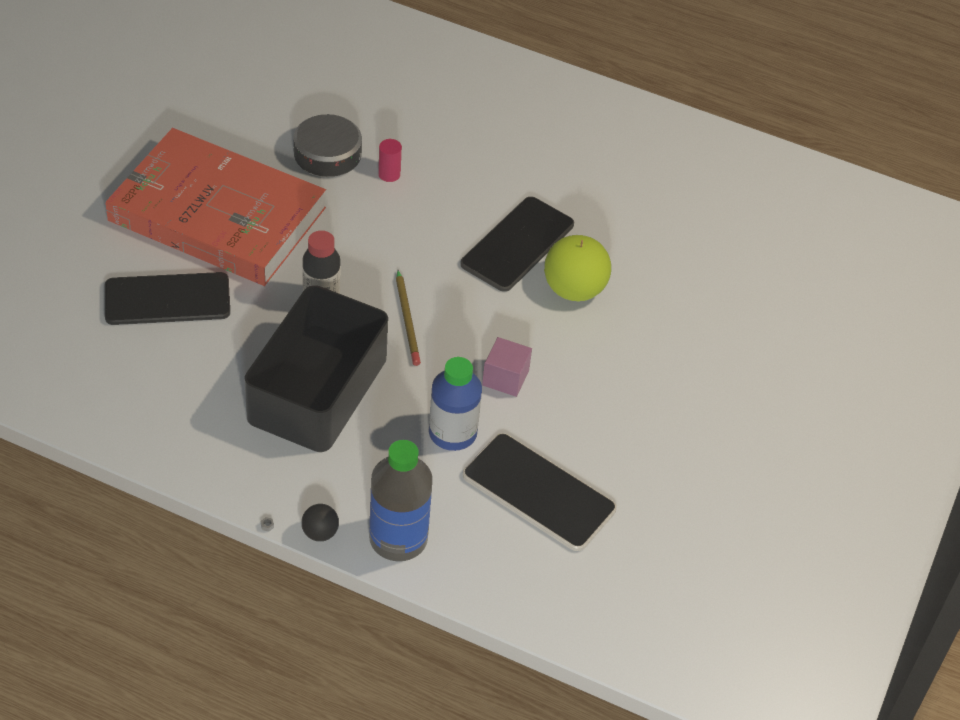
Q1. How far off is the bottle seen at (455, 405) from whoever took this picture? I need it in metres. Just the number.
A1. 1.95

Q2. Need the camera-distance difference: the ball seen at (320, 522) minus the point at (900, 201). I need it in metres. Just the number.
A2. -0.42

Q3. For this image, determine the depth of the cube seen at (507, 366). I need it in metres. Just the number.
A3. 2.04

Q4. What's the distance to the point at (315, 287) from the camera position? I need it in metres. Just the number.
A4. 2.06

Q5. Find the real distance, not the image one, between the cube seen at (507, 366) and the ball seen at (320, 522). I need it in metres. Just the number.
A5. 0.29

